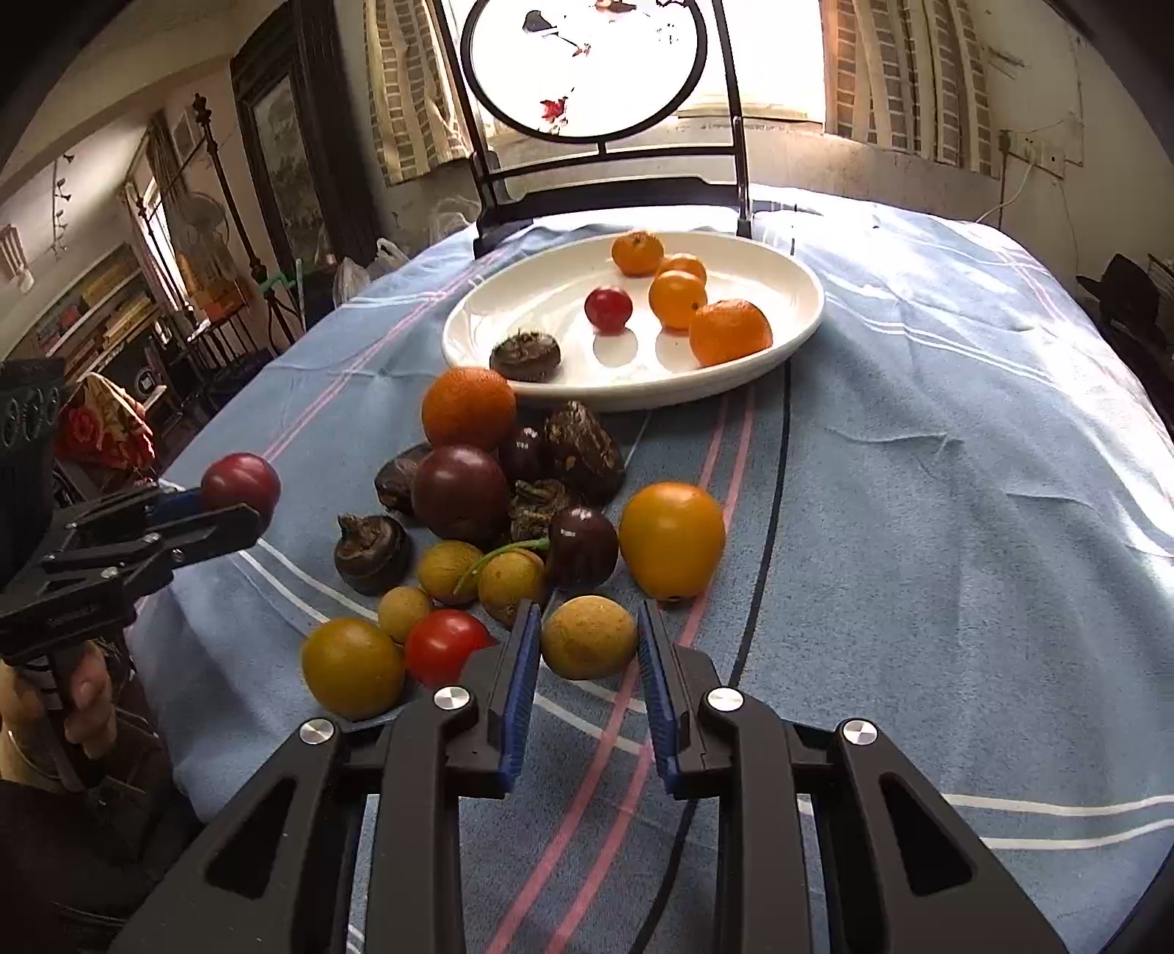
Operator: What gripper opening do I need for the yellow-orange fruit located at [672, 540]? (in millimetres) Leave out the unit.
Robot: 36
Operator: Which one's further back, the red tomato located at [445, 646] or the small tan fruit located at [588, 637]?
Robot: red tomato
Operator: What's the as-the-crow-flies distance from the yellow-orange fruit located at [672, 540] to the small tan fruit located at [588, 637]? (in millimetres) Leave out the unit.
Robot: 47
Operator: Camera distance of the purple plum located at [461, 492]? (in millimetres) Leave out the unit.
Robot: 162
